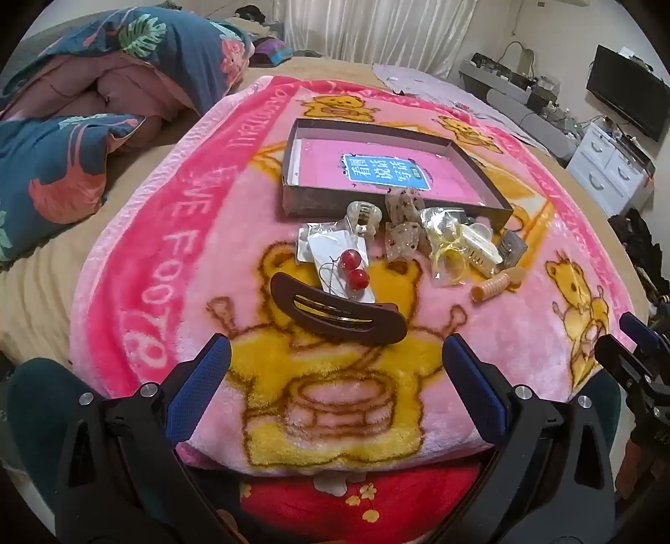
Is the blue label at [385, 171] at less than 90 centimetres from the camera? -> yep
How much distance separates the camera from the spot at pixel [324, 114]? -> roughly 50.4 centimetres
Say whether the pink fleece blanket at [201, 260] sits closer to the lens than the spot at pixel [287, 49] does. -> yep
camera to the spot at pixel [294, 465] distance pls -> roughly 15.9 centimetres
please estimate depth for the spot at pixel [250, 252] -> roughly 23.5 centimetres
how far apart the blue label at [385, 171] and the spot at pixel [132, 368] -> roughly 38.7 centimetres
